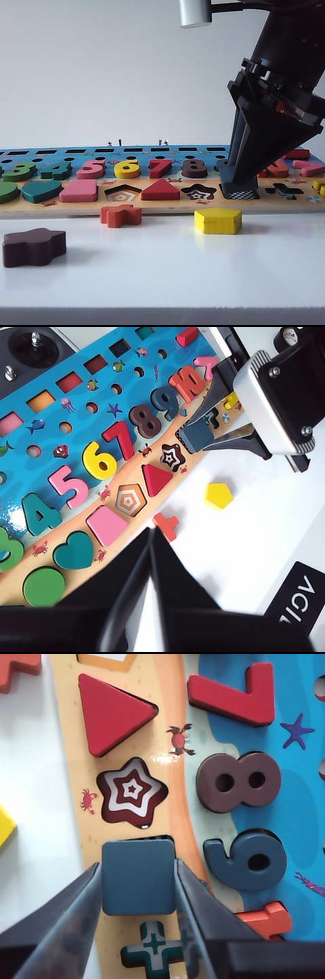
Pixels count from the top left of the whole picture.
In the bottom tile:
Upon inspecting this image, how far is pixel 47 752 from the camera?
0.484 feet

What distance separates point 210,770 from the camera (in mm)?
141

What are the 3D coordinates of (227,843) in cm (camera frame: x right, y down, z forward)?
(3.2, 1.3, 15.3)

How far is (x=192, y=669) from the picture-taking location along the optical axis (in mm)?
141

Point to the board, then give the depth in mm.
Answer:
(173, 776), 148 mm

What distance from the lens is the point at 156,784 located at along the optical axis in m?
0.152

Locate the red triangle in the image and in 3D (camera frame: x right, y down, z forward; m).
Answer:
(111, 712), at (-0.023, -0.046, 0.137)

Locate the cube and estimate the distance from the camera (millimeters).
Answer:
(138,878), 131 millimeters

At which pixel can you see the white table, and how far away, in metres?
(10, 754), 0.143 metres

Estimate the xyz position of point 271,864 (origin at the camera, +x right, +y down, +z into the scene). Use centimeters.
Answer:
(5.2, 2.3, 14.8)

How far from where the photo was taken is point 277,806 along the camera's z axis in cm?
15.1

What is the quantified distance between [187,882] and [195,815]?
0.166 feet

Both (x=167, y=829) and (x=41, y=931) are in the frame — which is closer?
(x=41, y=931)

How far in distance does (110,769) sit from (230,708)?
6.1 cm

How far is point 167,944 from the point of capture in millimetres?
163

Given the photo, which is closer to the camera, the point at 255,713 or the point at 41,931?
the point at 41,931

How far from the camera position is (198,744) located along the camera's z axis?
0.146 m

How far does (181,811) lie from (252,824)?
3.5 cm

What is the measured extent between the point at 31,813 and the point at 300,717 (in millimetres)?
136

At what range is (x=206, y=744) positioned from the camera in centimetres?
14.6
